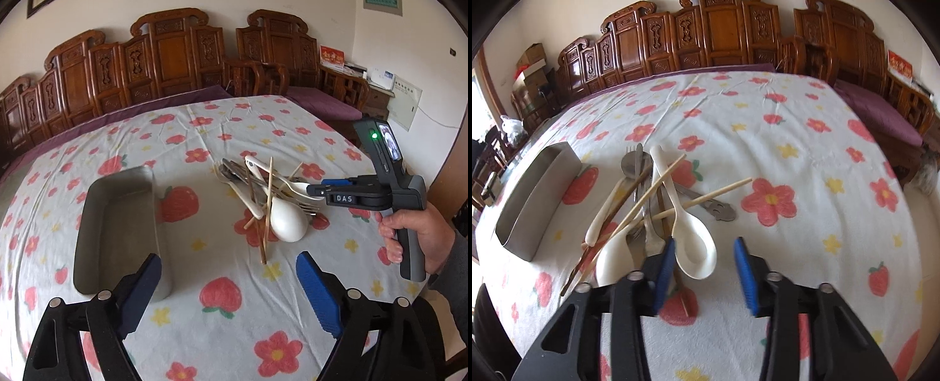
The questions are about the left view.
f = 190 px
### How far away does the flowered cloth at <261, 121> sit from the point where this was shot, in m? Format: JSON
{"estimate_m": 0.541}

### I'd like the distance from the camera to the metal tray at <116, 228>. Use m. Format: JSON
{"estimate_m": 0.268}

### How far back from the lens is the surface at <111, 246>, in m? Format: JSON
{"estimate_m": 0.244}

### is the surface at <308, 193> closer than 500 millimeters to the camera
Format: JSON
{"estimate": true}

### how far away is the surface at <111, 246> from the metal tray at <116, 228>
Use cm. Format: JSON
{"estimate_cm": 3.4}

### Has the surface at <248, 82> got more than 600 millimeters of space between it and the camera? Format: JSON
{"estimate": true}

